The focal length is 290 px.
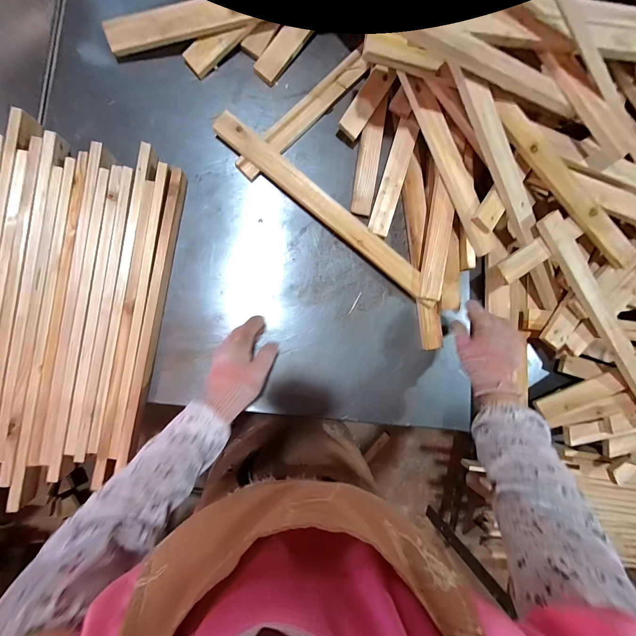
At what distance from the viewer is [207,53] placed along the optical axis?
18.62 inches

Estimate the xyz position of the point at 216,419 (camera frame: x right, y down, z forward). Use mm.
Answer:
(-140, 139, 395)

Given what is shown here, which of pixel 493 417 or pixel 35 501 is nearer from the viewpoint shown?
pixel 493 417

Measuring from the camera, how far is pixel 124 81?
18.19 inches

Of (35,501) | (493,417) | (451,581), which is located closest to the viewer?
(451,581)

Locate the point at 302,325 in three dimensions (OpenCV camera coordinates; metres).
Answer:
(-0.030, 0.014, 0.544)

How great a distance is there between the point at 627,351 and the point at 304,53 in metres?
0.789

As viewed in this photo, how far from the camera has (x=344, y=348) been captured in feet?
1.839

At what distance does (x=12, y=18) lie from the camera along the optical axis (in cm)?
44.3

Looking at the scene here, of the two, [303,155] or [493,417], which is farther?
[303,155]

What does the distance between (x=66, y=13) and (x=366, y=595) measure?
81.2 cm

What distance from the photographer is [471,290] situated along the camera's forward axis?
59.1cm

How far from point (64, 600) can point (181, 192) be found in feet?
1.666

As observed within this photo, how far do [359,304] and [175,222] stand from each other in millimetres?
356

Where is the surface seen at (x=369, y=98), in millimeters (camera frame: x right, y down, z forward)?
(88, -379, 497)

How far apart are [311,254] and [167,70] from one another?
373mm

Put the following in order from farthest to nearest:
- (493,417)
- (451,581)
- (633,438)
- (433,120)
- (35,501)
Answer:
(35,501) > (633,438) > (433,120) > (493,417) > (451,581)

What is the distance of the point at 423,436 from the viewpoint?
127.5 centimetres

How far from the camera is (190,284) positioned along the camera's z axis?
20.26 inches

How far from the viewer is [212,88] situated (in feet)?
1.603

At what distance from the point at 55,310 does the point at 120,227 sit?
0.526 feet

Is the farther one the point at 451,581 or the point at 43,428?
the point at 43,428

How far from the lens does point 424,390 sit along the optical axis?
572mm
